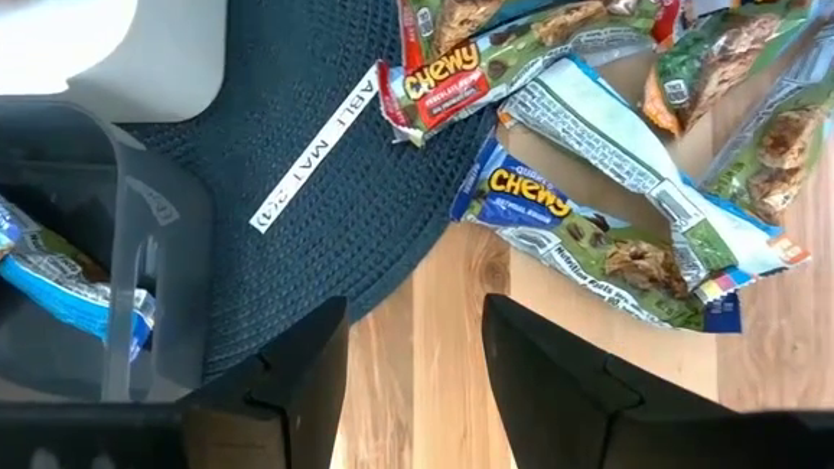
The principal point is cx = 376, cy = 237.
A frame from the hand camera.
### Tell me where the thin white label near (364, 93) is, measured from the fingertips: x, y, z in inches, camera axes x right, y down, z forward.
(-0.6, -3.4, 4.2)

